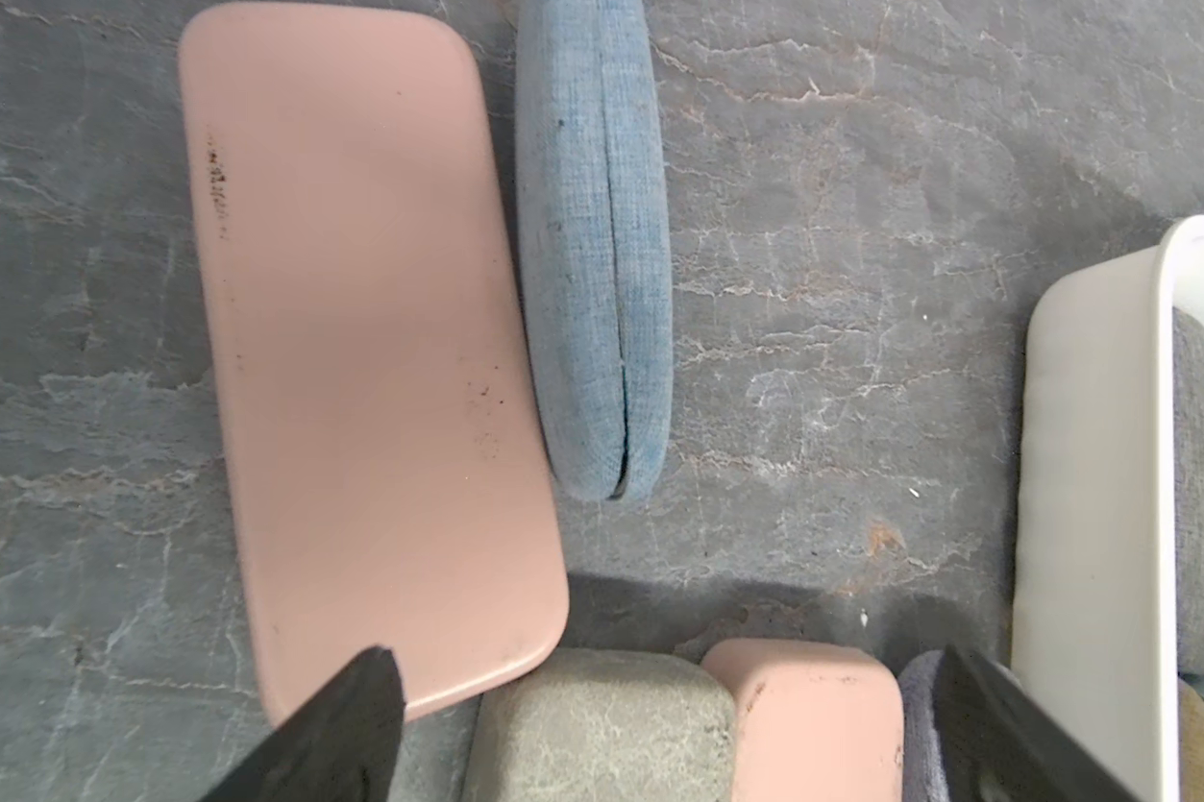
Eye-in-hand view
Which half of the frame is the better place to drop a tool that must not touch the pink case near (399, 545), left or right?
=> right
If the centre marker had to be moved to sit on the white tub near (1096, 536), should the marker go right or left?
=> right
